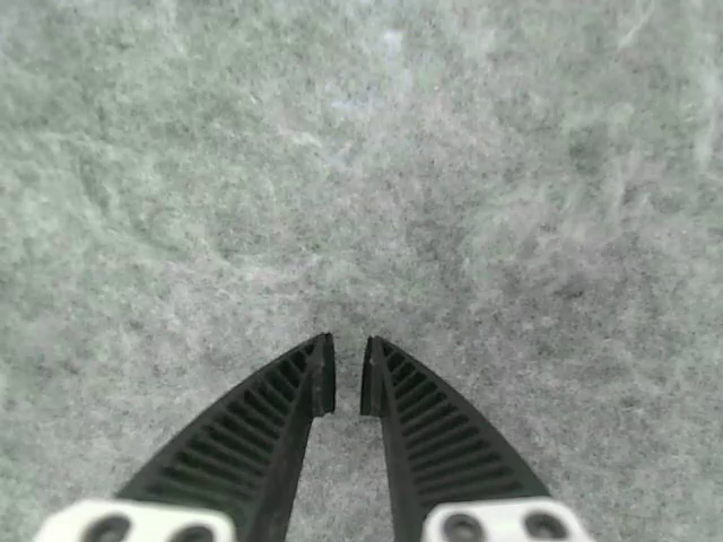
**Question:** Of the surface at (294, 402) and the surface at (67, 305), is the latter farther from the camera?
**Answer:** Yep

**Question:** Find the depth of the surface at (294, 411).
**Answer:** 9.8 cm

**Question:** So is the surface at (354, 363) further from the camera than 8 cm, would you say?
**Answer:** Yep

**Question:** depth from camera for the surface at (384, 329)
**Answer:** 13.2 cm

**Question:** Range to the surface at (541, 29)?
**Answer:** 13.2 cm

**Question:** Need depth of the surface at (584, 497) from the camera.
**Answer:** 14.1 cm

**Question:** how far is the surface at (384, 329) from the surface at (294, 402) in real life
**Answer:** 3.8 cm

